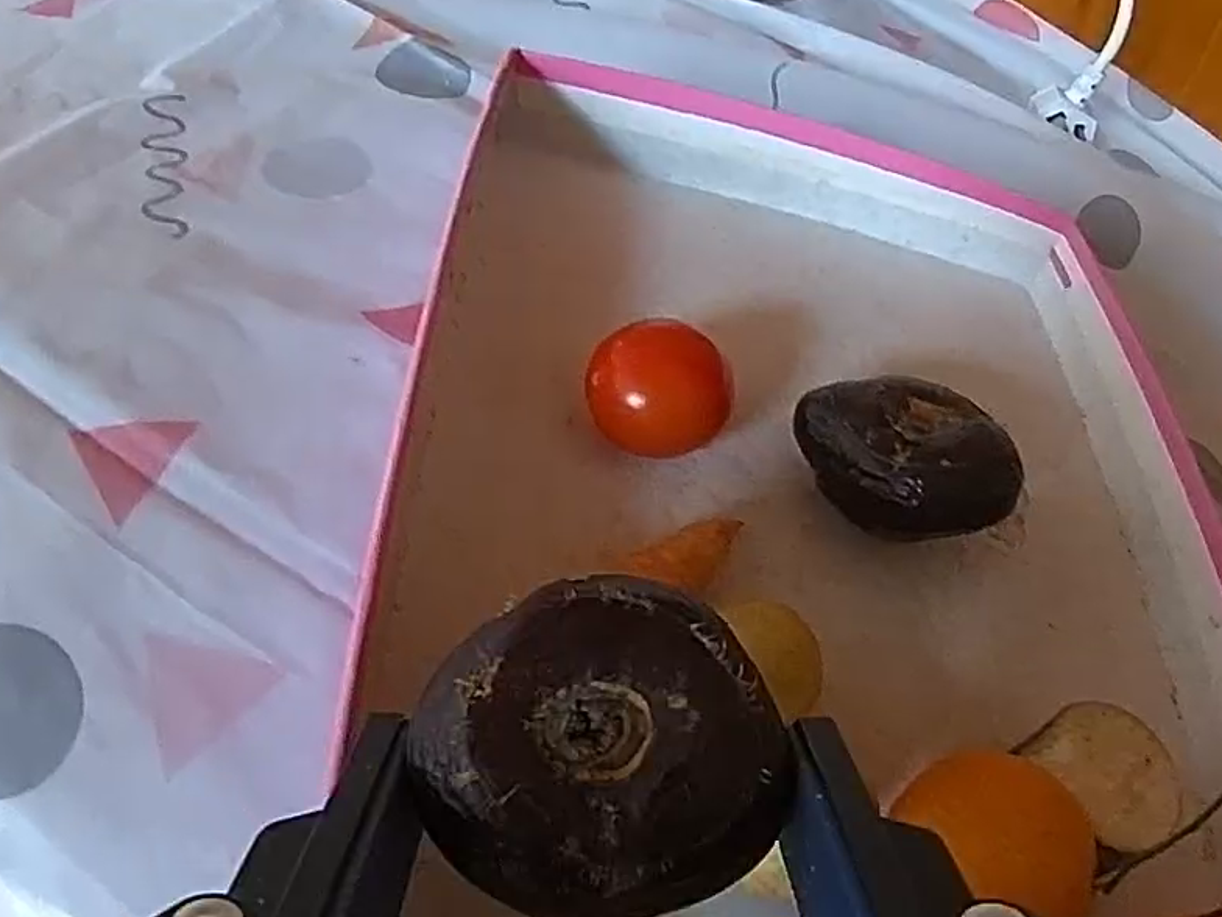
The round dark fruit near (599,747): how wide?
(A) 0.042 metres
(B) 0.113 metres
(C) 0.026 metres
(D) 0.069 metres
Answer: (A) 0.042 metres
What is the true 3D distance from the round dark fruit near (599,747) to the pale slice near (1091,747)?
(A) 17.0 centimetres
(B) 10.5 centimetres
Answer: (B) 10.5 centimetres
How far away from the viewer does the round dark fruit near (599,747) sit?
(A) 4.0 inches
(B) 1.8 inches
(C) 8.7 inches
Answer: (A) 4.0 inches
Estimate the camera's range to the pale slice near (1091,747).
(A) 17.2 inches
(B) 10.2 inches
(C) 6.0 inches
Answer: (C) 6.0 inches
